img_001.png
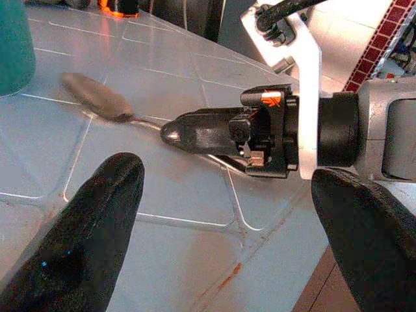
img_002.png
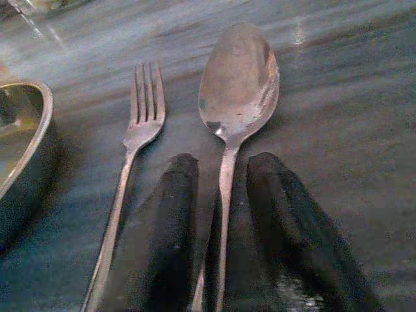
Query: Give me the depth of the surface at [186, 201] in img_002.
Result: 0.073 m
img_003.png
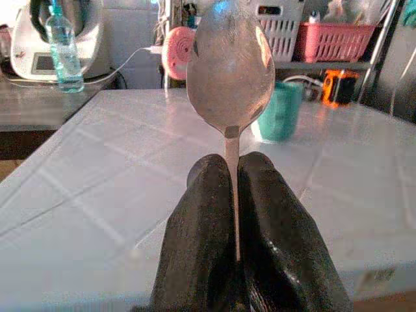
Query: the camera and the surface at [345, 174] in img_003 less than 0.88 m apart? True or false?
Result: True
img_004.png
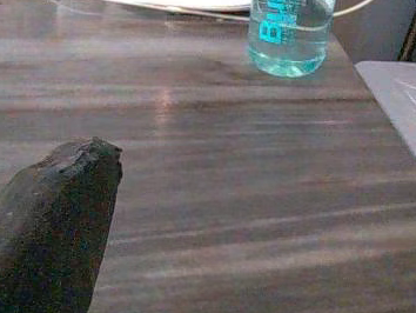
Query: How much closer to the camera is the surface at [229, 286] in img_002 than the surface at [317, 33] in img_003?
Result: 0.760 m
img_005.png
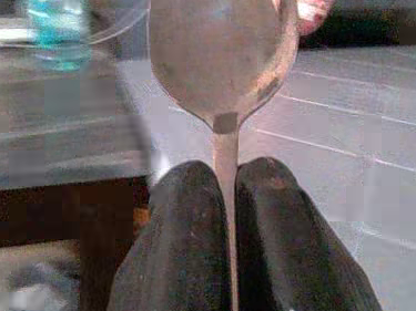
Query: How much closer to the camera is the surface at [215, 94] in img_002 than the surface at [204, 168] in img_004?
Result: 0.134 m
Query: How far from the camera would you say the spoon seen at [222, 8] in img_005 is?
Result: 0.117 m
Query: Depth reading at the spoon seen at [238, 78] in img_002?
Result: 0.132 m
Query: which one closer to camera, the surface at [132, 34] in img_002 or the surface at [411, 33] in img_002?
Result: The surface at [411, 33] in img_002
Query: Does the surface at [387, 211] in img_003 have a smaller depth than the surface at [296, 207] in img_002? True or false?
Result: False
